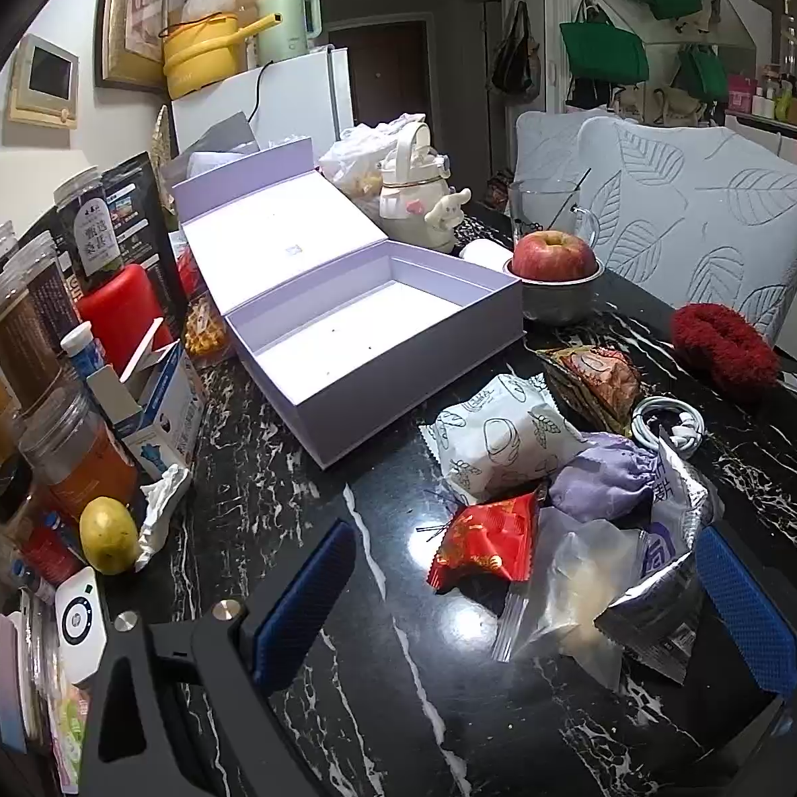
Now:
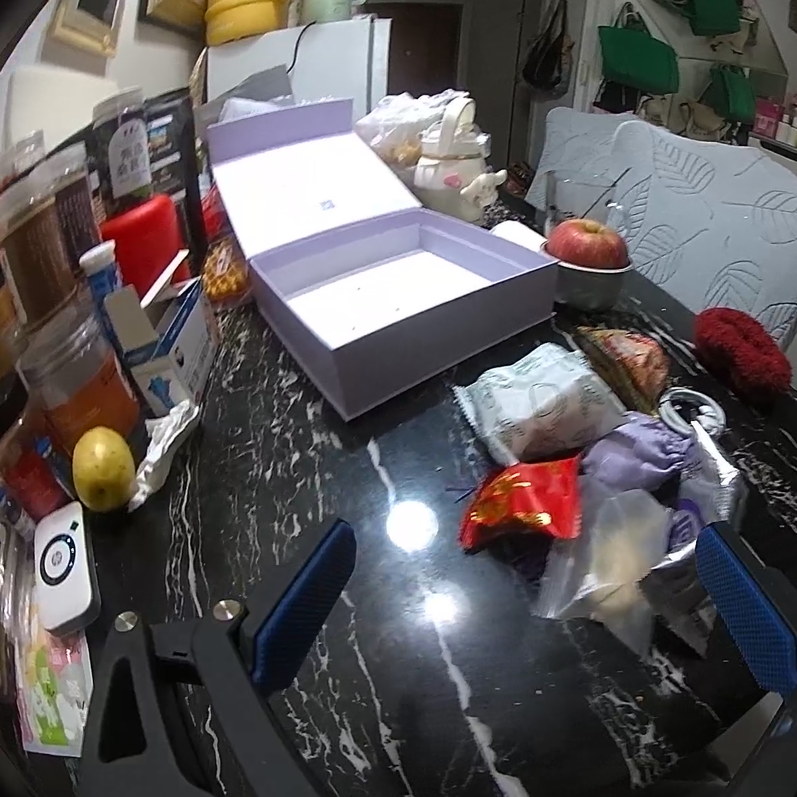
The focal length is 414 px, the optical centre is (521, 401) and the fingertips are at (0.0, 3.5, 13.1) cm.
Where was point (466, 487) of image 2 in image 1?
[436, 526]
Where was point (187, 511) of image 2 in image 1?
[187, 568]
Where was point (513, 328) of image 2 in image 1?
[483, 354]
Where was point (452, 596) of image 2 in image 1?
[425, 635]
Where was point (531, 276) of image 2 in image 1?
[495, 298]
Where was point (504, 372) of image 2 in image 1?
[458, 410]
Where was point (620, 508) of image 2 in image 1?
[580, 542]
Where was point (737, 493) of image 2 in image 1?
[707, 514]
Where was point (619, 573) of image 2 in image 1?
[575, 612]
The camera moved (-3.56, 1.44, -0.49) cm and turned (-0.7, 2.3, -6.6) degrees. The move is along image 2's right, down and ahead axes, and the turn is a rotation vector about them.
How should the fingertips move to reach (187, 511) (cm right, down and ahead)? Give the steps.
In image 1: (187, 568)
Lens distortion: too large to triangulate
Depth ≈ 19.2 cm
Right of the camera ≈ -21.1 cm
Down from the camera ≈ 7.0 cm
From the fingertips = (right, down, depth) - fingertips = (-21.1, 7.0, 19.2) - (0.0, 3.5, 13.1) = (-21.1, 3.5, 6.1) cm
Would closing now pinch that exact spot? no
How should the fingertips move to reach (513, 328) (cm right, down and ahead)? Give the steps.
In image 1: (483, 354)
Lens distortion: small
Without the rotation = (483, 354) rotated by (0.7, -2.3, 6.6) degrees = (472, 344)
Parallax in x = 472 - 513 = -41 px
Pixels from centre = 472 - 521 = -49 px
Depth = (focal length * move right - pixels from centre * move ahead) / parallax = (414 * (-3.56) - (-49) * (-0.49)) / (-41) = (-1473.84 - 24.01) / (-41) = -1497.85 / (-41) = 36.5 cm
Right of the camera = (x - centre x) * depth / focal length = (513 - 521) * 36.5 / 414 = -0.7 cm
Down from the camera = (y - centre y) * depth / focal length = (328 - 401) * 36.5 / 414 = -6.4 cm
From the fingertips = (right, down, depth) - fingertips = (-0.7, -6.4, 36.5) - (0.0, 3.5, 13.1) = (-0.7, -9.9, 23.4) cm
Would closing now pinch that exact spot? no
